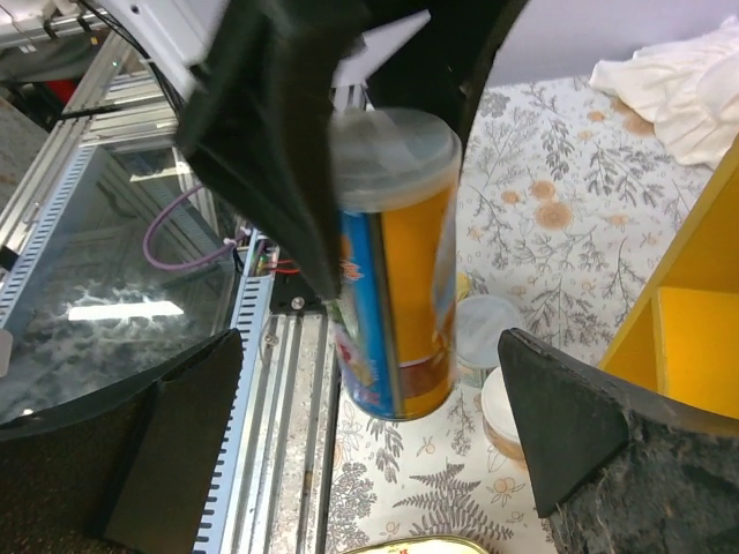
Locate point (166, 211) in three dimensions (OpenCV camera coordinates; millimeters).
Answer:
(-293, -100, 637)

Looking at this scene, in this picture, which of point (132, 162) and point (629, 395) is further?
point (132, 162)

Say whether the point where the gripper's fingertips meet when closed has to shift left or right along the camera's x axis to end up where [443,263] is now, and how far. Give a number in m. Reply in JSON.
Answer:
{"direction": "right", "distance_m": 0.029}

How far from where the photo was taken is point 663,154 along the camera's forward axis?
0.53 metres

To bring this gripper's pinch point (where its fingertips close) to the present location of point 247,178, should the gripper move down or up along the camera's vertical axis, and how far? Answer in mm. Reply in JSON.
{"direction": "up", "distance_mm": 54}

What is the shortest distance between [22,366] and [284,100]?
62.8cm

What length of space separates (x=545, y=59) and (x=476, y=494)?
608mm

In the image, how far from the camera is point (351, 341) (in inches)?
8.03

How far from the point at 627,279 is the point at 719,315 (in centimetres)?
23.6

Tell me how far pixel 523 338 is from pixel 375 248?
6.1 centimetres

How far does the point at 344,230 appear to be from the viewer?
159 mm

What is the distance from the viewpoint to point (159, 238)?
2.045 ft

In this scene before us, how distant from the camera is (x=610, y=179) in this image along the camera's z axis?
524 millimetres

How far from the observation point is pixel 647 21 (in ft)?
2.01

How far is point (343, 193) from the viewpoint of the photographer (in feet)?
0.49

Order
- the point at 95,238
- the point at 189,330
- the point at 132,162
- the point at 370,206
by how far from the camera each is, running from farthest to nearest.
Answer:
the point at 132,162 > the point at 95,238 > the point at 189,330 > the point at 370,206

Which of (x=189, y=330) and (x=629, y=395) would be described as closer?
(x=629, y=395)

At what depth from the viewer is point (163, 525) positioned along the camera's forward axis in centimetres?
9.4

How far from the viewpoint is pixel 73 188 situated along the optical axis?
722 millimetres

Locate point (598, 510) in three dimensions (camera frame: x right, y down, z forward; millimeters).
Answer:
(43, 43, 85)

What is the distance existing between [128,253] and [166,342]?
172mm

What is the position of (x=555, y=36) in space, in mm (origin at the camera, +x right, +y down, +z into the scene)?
(259, -350, 636)

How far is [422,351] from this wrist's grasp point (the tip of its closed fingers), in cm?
6.1

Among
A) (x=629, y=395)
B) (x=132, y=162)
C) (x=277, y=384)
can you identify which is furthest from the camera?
(x=132, y=162)

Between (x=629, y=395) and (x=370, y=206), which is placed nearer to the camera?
(x=629, y=395)

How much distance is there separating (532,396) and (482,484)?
30.8 cm

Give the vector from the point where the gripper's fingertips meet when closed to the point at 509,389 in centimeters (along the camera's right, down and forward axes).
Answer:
(4.3, 1.5, -1.0)
